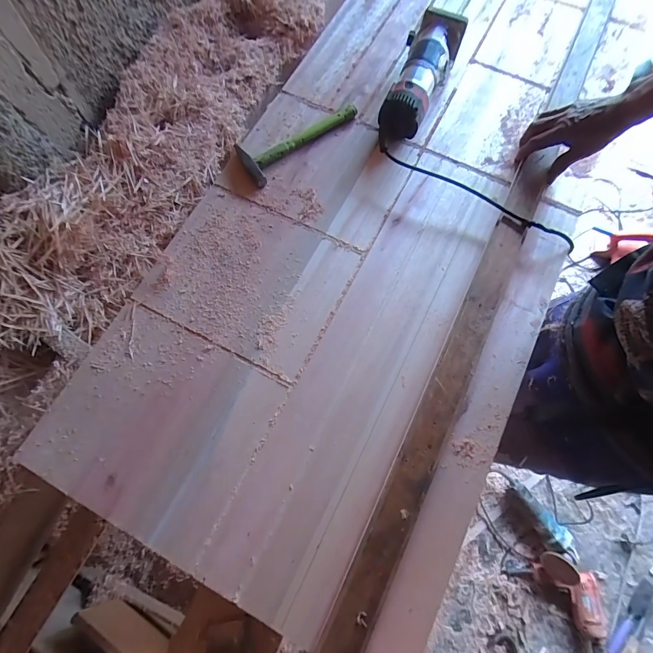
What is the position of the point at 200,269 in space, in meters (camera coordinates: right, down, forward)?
(-0.207, -0.093, 0.558)

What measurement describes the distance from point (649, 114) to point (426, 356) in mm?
458

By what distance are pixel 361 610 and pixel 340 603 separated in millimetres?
26

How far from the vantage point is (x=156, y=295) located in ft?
1.793

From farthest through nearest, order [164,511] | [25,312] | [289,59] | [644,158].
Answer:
1. [644,158]
2. [289,59]
3. [25,312]
4. [164,511]

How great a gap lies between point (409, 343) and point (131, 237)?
509 mm

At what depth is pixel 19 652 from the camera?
1.800ft

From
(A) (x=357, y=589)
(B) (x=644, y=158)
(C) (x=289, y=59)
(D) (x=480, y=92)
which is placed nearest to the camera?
(A) (x=357, y=589)

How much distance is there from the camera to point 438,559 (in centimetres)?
44.3

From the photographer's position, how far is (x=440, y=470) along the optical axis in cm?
47.6

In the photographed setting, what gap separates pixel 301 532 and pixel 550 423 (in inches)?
13.94

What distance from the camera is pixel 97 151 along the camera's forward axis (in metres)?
0.592

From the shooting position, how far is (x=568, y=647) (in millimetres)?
984

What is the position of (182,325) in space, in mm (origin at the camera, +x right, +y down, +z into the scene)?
(-225, -1, 533)

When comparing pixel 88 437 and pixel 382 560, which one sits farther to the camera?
pixel 88 437

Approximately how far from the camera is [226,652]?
45.7 centimetres

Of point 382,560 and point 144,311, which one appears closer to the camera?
point 382,560

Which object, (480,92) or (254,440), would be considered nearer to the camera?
(254,440)

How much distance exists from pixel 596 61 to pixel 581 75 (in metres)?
0.069

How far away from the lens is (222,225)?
1.907 ft

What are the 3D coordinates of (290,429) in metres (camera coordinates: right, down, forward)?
(-0.052, 0.149, 0.491)

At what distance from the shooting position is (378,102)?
662mm

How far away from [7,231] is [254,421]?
0.468 m
